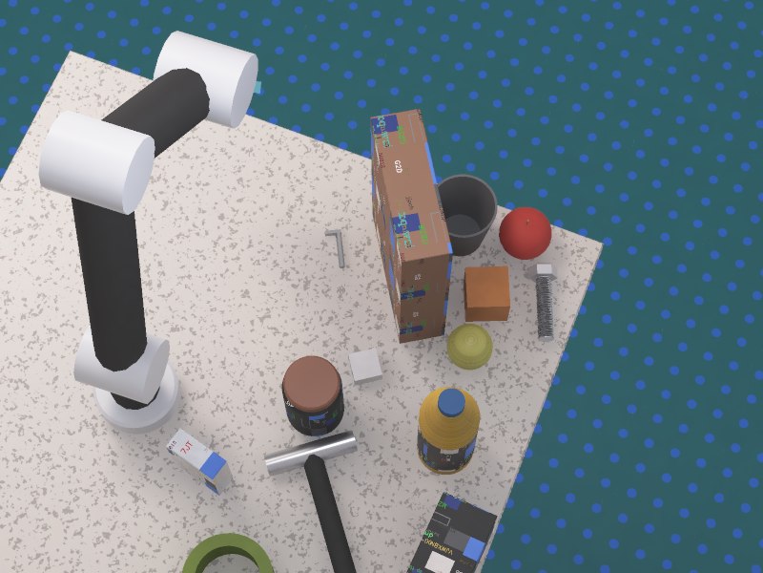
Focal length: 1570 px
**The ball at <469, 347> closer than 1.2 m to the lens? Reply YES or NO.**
NO

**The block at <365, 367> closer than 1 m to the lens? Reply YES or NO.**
NO

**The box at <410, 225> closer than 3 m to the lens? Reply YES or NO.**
YES

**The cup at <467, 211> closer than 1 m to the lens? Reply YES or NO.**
NO

